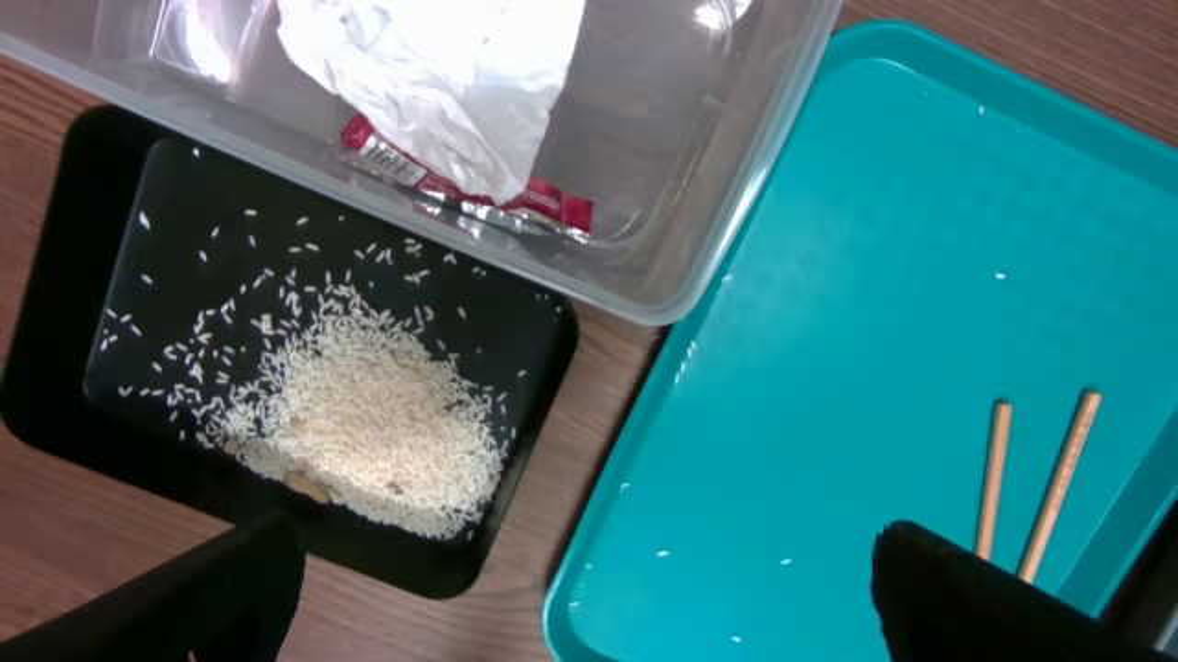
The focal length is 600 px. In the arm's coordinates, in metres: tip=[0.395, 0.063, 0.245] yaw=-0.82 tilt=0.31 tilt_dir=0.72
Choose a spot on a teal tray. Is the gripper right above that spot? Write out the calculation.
Teal tray: at (947, 278)
Spot straight below the gripper: (585, 329)
Offset right in the picture ≈ 0.201 m
Offset up in the picture ≈ 0.032 m
Picture right, in the arm's axes = (cos(yaw), sin(yaw)) = (cos(-0.82), sin(-0.82)) = (0.682, -0.731)
Picture up, in the arm's axes = (-sin(yaw), cos(yaw)) = (0.731, 0.682)
Move = offset right * picture right + offset up * picture up = 0.201 * (0.682, -0.731) + 0.032 * (0.731, 0.682) = (0.160, -0.125) m
Goal = tip + move = (0.395, 0.063) + (0.160, -0.125) = (0.555, -0.062) m
Distance to move = sqrt(0.160^2 + (-0.125)^2) = 0.203 m
Lined up (within 0.02 m)? 0.203 >= 0.02, so no
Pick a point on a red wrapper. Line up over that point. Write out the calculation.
Red wrapper: at (542, 205)
Spot straight below the gripper: (585, 329)
Offset right in the picture ≈ -0.021 m
Offset up in the picture ≈ 0.066 m
Picture right, in the arm's axes = (cos(yaw), sin(yaw)) = (cos(-0.82), sin(-0.82)) = (0.682, -0.731)
Picture up, in the arm's axes = (-sin(yaw), cos(yaw)) = (0.731, 0.682)
Move = offset right * picture right + offset up * picture up = -0.021 * (0.682, -0.731) + 0.066 * (0.731, 0.682) = (0.034, 0.060) m
Goal = tip + move = (0.395, 0.063) + (0.034, 0.060) = (0.429, 0.123) m
Distance to move = sqrt(0.034^2 + 0.060^2) = 0.069 m
Lined up already (within 0.02 m)? 0.069 >= 0.02, so no
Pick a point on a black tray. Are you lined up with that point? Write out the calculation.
Black tray: at (107, 434)
Spot straight below the gripper: (585, 329)
Offset right in the picture ≈ -0.279 m
Offset up in the picture ≈ -0.063 m
Picture right, in the arm's axes = (cos(yaw), sin(yaw)) = (cos(-0.82), sin(-0.82)) = (0.682, -0.731)
Picture up, in the arm's axes = (-sin(yaw), cos(yaw)) = (0.731, 0.682)
Move = offset right * picture right + offset up * picture up = -0.279 * (0.682, -0.731) + (-0.063) * (0.731, 0.682) = (-0.236, 0.161) m
Goal = tip + move = (0.395, 0.063) + (-0.236, 0.161) = (0.159, 0.224) m
Distance to move = sqrt((-0.236)^2 + 0.161^2) = 0.286 m
Lined up (within 0.02 m)? 0.286 >= 0.02, so no
